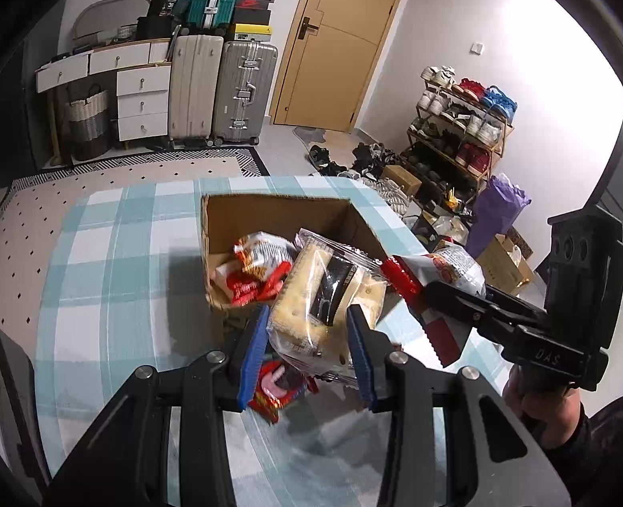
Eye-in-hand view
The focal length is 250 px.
Input: If you stretched a string from the spot at (x=418, y=198) straight to the spot at (x=297, y=345), how long would it be?
Output: ~199.6 cm
Input: How far off is the spot at (x=382, y=416) from whoever took this picture?
Output: ~28.8 cm
Input: Camera-to-spot at (x=418, y=198) range?
Output: ~185.0 cm
Input: Which of the spot at (x=265, y=424) and the spot at (x=297, y=345) is the camera farther from?
Output: the spot at (x=265, y=424)
